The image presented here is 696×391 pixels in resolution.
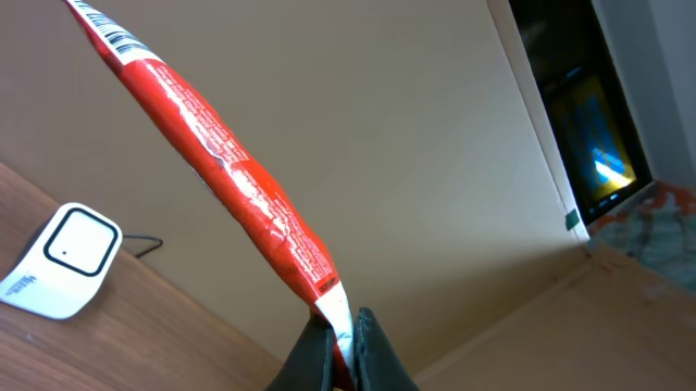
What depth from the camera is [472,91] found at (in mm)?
618

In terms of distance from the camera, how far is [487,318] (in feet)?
2.883

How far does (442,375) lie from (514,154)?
0.570 metres

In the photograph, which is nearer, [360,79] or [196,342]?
[360,79]

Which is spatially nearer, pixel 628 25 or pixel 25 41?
pixel 25 41

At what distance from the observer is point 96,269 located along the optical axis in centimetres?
46.2

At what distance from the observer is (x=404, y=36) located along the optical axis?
1.828ft

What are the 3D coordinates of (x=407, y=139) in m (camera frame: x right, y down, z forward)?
(0.113, -0.099, 0.634)

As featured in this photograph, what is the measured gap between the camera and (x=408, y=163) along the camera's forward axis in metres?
0.655

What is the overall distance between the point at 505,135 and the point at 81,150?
0.725 m

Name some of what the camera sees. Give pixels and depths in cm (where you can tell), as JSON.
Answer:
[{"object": "scanner", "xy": [60, 261], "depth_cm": 43.1}, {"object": "barcode", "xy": [114, 38]}, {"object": "red snack stick", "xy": [230, 174], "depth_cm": 7.5}]

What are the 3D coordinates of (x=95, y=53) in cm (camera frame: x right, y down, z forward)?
(-35.0, -19.8, 48.9)

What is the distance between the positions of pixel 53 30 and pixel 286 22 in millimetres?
311

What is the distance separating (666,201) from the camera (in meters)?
2.105

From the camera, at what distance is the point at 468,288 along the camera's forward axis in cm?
82.2

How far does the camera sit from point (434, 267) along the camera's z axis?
0.775m

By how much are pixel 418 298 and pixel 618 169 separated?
2722 mm

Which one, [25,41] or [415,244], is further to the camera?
[415,244]
